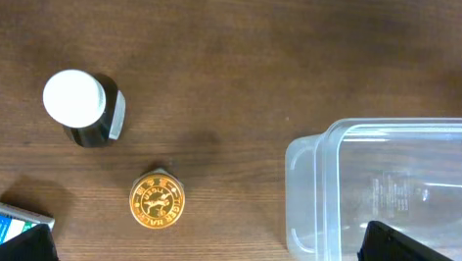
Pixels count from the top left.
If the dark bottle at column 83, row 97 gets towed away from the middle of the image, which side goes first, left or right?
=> left
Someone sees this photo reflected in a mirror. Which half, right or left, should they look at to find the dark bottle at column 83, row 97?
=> right
